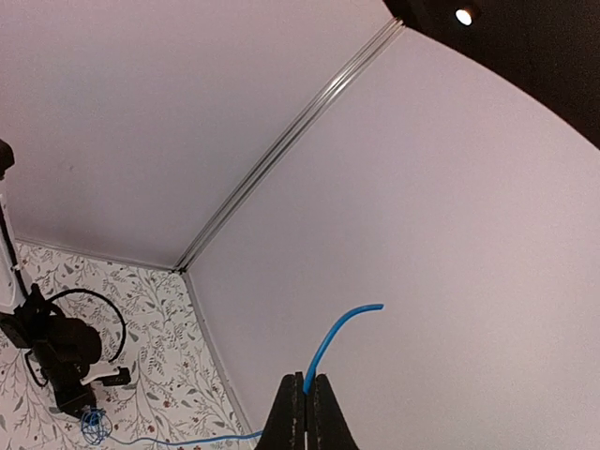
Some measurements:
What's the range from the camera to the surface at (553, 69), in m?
2.322 metres
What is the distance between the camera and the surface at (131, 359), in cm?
58.8 centimetres
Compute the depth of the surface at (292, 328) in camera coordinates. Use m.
0.680 metres
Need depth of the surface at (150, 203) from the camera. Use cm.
75.7 centimetres
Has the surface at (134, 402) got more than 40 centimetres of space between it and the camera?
yes
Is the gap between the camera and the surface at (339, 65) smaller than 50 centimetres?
no
